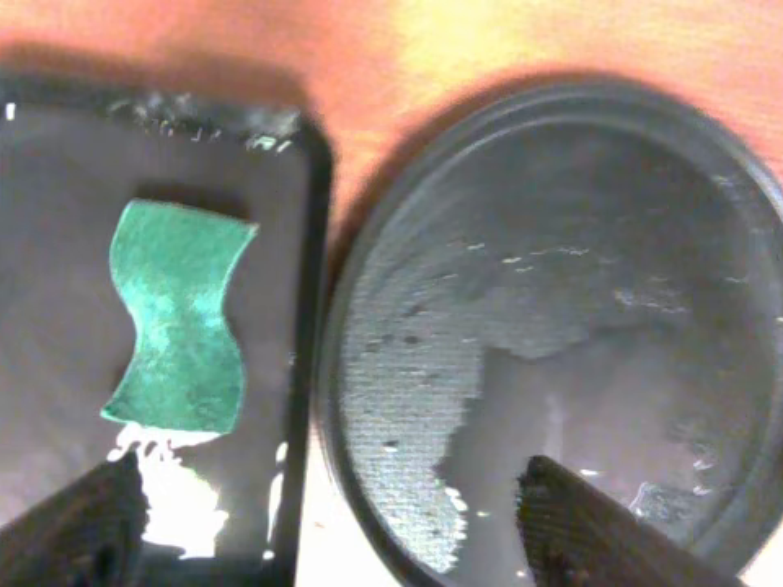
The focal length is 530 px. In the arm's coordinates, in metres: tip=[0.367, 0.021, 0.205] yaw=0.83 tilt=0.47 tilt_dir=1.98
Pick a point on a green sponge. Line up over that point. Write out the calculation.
Green sponge: pixel (176, 245)
Spot straight below the gripper: (252, 340)
Error right in the image ~ -0.040 m
Error up in the image ~ 0.053 m
Image right, in the arm's axes = (cos(yaw), sin(yaw)) = (cos(0.83), sin(0.83)) = (0.675, 0.738)
Image up, in the arm's axes = (-sin(yaw), cos(yaw)) = (-0.738, 0.675)
Move = error right * image right + error up * image up = -0.040 * (0.675, 0.738) + 0.053 * (-0.738, 0.675) = (-0.066, 0.006) m
Target = tip + move = (0.367, 0.021) + (-0.066, 0.006) = (0.301, 0.027) m
Length of the move = sqrt((-0.066)**2 + 0.006**2) = 0.066 m
Lined up to begin with (within 0.02 m)? 0.066 >= 0.02, so no
